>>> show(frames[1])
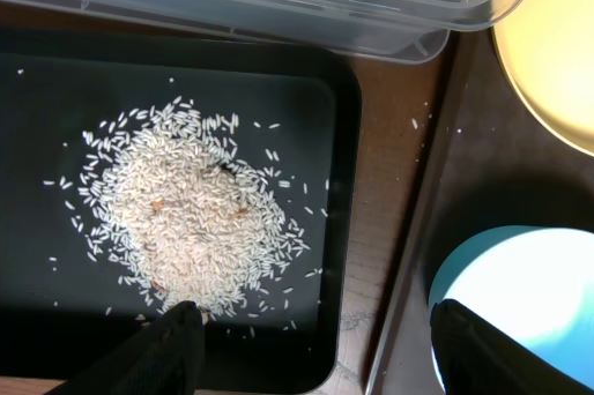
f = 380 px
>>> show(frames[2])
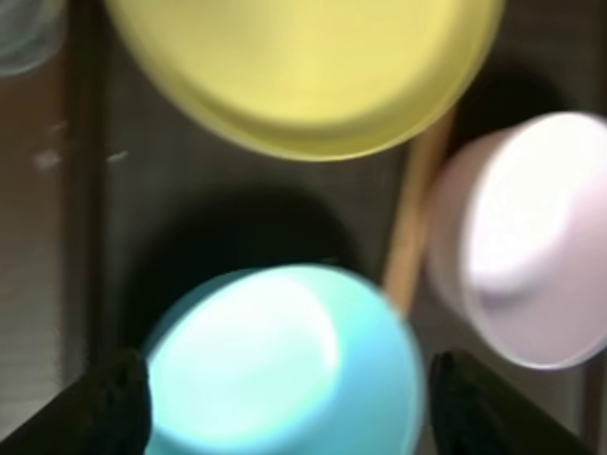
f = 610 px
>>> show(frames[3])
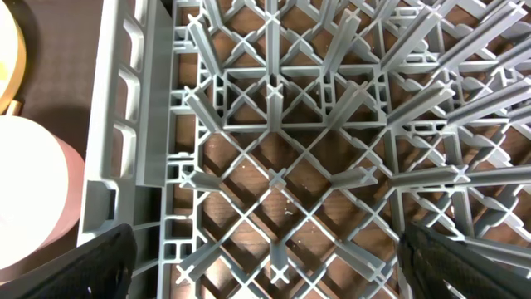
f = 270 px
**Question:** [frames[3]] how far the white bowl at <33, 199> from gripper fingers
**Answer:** 8.1 in

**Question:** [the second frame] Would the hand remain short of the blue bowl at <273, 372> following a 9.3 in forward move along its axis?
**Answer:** No

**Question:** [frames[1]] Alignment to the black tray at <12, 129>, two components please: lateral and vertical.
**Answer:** 7.1 in to the left; 0.2 in up

